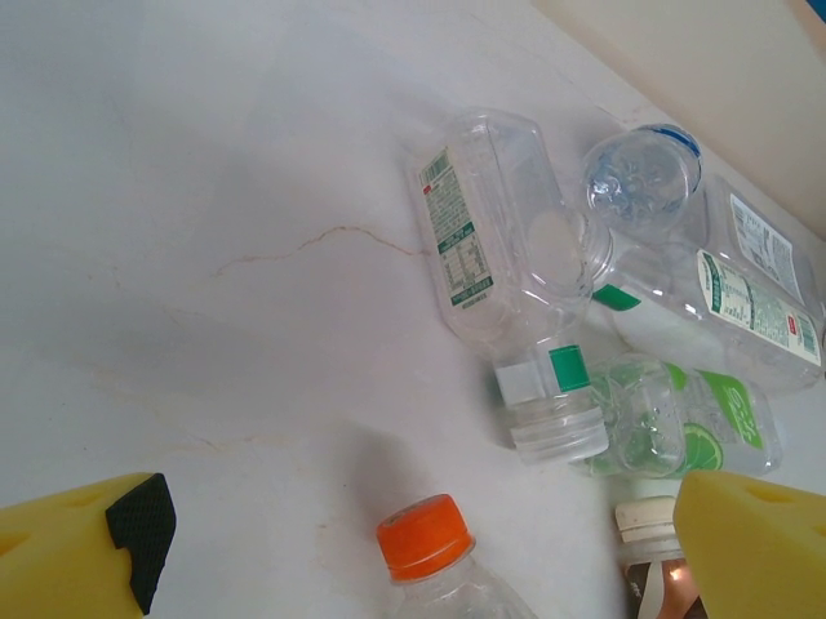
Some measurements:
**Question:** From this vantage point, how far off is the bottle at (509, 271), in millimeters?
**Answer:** approx. 213 millimeters

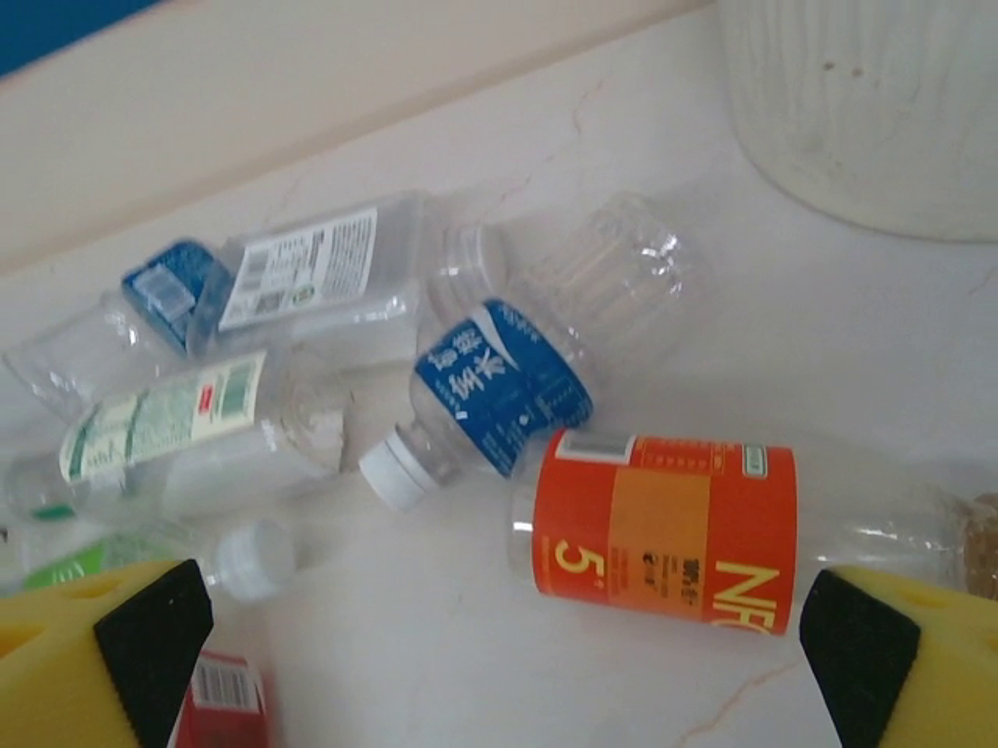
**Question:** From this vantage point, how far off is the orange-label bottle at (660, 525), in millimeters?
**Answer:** approx. 178 millimeters

